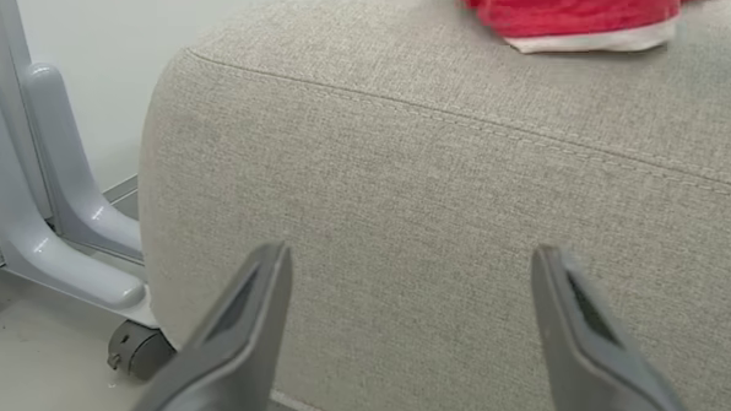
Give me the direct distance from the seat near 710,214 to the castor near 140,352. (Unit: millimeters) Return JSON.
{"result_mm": 446}
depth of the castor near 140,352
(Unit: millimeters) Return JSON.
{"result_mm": 512}
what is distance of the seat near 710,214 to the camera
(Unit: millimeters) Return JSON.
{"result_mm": 238}
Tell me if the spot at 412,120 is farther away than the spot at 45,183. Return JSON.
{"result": false}
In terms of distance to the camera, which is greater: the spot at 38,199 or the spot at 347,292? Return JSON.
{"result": "spot at 38,199"}
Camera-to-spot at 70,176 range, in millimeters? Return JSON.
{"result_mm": 592}
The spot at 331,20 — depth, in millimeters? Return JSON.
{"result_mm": 341}
